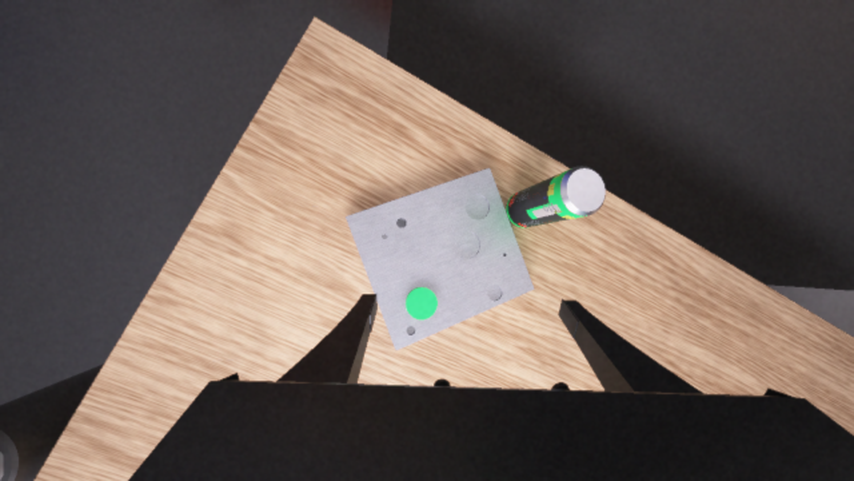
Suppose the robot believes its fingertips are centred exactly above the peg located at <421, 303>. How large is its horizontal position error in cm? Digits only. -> 3.8
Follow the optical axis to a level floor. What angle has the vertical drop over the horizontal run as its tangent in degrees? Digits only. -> 78
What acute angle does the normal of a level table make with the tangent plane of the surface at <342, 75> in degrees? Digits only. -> 90
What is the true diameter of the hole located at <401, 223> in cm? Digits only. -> 1.3
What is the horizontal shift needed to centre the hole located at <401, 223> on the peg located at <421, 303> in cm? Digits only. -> 10.5
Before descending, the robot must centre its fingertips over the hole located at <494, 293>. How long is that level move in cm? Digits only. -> 12.0
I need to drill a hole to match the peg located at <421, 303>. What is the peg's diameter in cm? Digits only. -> 4.0
